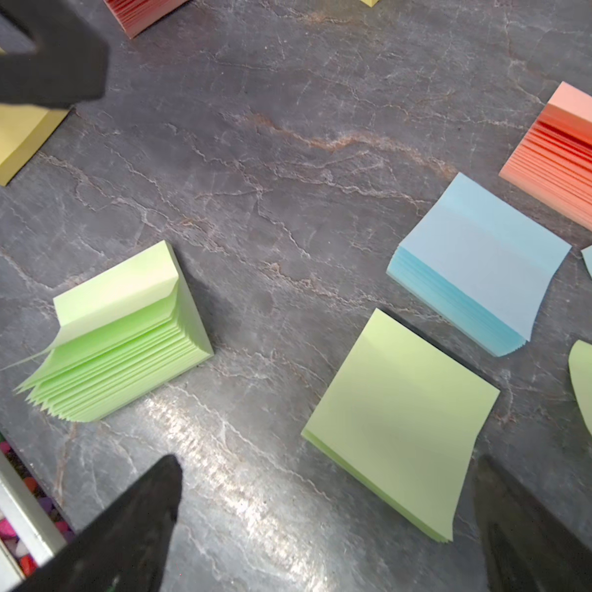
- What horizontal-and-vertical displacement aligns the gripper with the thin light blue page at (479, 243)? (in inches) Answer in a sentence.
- Move 3.6 inches to the right and 0.9 inches up to align with the thin light blue page at (479, 243).
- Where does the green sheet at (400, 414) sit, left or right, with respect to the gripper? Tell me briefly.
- Right!
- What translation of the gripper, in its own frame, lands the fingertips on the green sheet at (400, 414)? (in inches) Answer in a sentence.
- The TCP reaches the green sheet at (400, 414) after a tool-frame translation of 1.6 inches to the right, 1.8 inches down and 2.6 inches forward.
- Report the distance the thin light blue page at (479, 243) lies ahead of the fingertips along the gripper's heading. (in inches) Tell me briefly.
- 4.9 inches forward.
